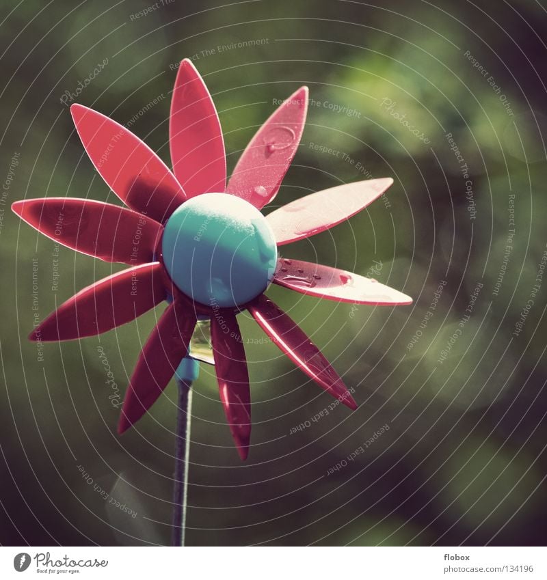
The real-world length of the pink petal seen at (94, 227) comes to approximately 98 millimeters.
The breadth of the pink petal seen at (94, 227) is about 35 millimeters.
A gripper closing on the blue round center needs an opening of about 76 millimeters.
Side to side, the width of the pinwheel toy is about 254 millimeters.
